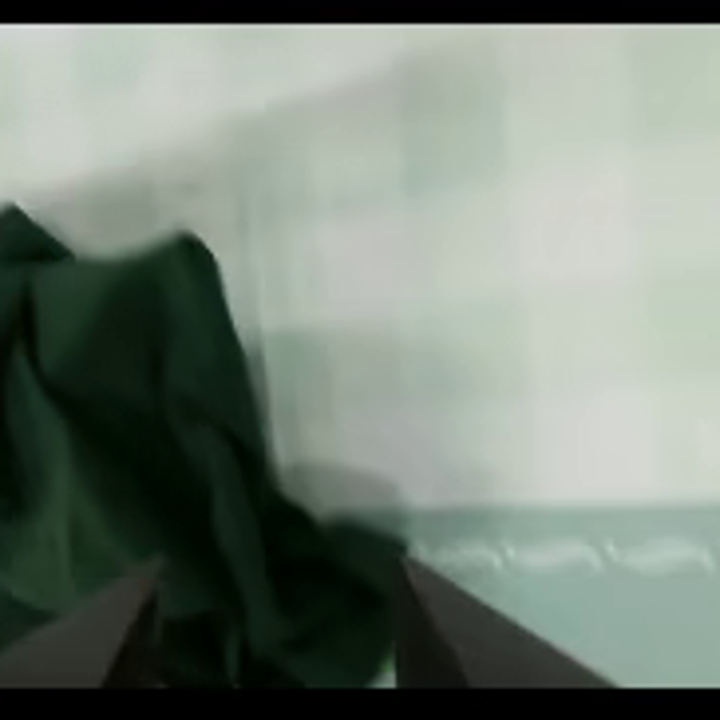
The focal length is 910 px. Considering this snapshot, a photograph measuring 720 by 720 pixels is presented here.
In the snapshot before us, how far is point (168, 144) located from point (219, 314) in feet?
0.266

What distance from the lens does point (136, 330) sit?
14.15 inches

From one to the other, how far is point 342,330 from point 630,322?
10.7cm

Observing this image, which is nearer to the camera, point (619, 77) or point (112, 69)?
point (619, 77)

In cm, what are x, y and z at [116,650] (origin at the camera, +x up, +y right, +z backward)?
(-4.9, -4.1, -14.7)

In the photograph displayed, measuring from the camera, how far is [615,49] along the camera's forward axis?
0.983 ft

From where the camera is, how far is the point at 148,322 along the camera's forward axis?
0.361m

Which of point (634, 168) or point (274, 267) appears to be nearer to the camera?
point (634, 168)

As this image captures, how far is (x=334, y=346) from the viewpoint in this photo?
35.8cm

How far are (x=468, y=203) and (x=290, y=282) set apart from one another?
0.080 m

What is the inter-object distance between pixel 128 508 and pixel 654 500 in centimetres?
19.0

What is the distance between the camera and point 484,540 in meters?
0.333

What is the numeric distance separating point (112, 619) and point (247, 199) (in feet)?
0.805

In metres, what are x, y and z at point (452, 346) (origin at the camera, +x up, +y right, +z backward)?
(0.005, 0.033, -0.334)

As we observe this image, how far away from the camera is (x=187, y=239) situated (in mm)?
382

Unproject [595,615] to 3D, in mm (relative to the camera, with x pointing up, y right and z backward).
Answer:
(-87, 80, -315)

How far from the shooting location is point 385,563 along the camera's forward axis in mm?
344

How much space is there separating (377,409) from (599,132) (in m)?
0.124

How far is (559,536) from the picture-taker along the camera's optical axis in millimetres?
319

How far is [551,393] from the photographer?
317 millimetres
